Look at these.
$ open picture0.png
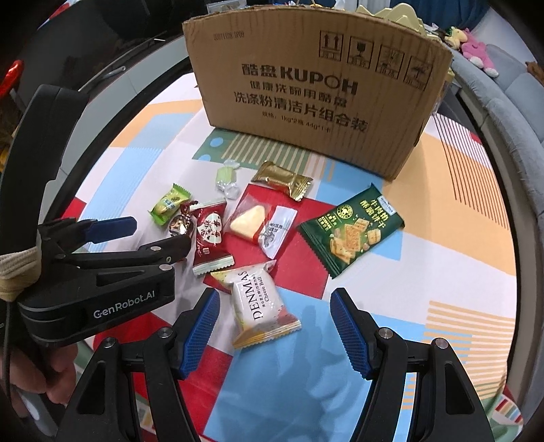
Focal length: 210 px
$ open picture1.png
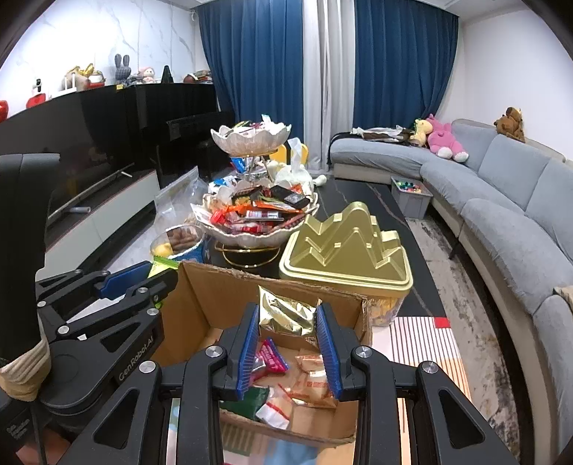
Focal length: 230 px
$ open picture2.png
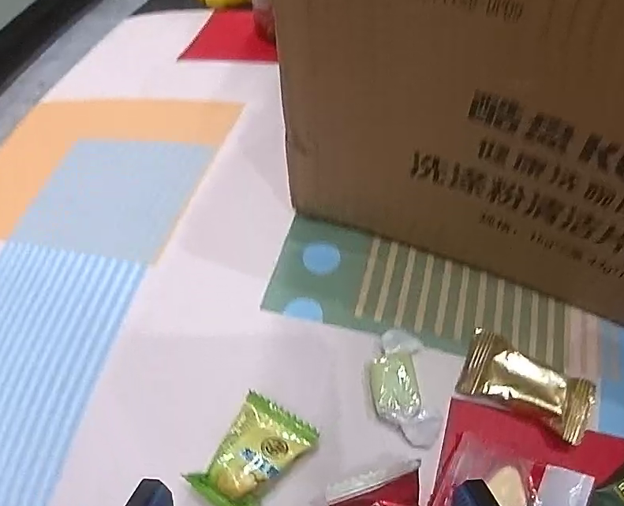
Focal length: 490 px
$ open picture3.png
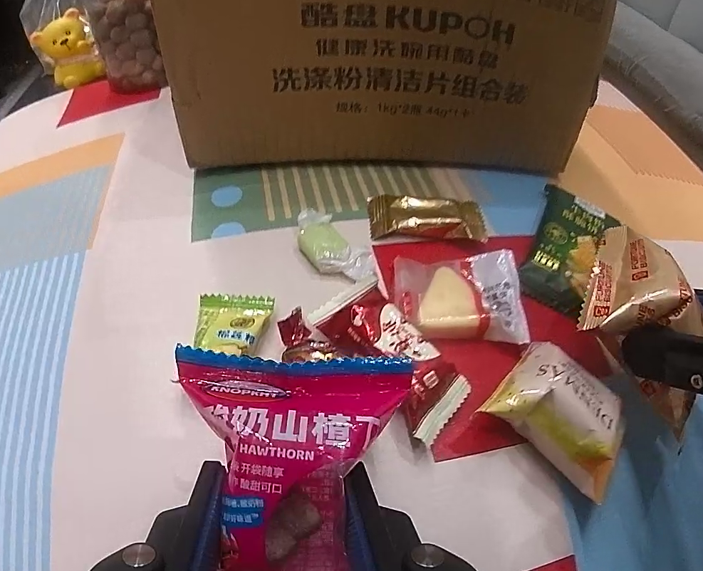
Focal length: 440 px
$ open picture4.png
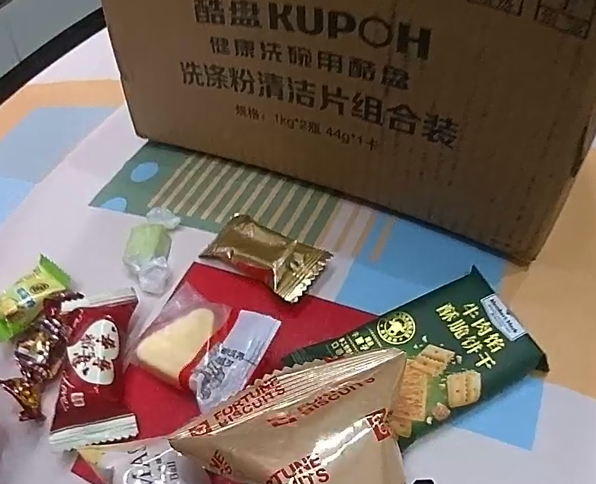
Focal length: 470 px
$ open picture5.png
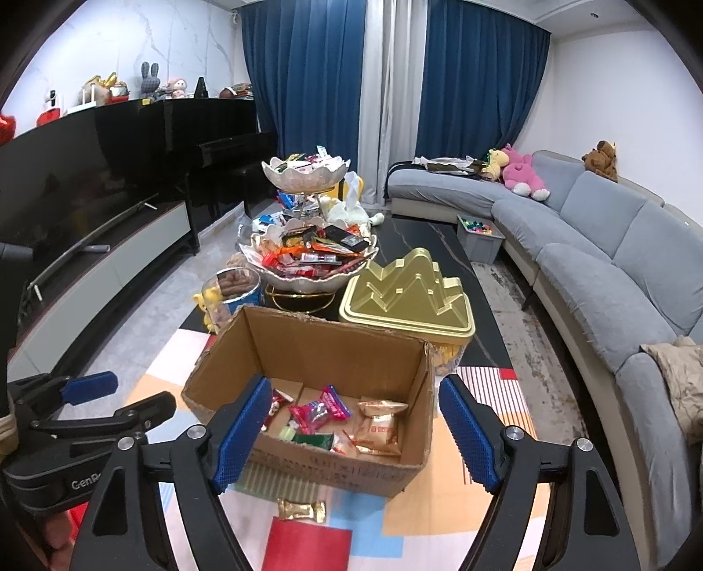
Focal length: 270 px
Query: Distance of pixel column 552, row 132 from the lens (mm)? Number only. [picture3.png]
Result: 231
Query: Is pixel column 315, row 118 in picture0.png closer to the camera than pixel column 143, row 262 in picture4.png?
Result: yes
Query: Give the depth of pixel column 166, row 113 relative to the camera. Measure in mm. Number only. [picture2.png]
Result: 294
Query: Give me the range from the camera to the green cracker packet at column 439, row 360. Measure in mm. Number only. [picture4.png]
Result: 157
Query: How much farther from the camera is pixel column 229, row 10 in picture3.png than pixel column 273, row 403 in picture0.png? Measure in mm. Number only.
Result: 39
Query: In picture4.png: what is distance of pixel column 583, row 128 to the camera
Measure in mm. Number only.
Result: 136
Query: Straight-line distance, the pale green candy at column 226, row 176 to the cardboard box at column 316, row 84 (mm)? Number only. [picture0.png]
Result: 121
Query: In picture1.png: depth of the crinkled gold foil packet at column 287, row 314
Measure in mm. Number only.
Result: 124
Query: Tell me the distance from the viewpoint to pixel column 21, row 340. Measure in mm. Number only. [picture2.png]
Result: 202
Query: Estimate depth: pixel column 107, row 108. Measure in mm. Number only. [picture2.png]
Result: 306
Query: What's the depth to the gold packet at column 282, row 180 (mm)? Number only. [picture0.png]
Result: 190
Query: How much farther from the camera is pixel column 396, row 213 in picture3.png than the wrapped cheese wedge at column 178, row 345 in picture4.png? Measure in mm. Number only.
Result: 43
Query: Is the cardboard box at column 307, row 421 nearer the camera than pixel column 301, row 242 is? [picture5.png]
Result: yes
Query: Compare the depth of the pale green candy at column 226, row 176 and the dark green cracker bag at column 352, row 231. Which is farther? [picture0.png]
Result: pale green candy
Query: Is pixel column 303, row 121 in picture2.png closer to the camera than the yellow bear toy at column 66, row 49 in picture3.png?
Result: yes
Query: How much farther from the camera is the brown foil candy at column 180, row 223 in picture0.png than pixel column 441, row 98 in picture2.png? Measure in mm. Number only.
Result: 27
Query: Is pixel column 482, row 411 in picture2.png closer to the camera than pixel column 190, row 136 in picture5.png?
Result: yes
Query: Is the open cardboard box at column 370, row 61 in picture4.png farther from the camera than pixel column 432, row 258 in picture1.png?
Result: no
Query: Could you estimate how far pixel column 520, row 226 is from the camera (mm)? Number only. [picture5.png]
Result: 1243
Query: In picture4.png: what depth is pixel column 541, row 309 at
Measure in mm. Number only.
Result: 182
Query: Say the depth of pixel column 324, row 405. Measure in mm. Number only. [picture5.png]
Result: 343
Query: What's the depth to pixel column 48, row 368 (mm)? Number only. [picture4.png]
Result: 168
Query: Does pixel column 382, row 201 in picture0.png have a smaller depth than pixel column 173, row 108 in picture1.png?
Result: yes
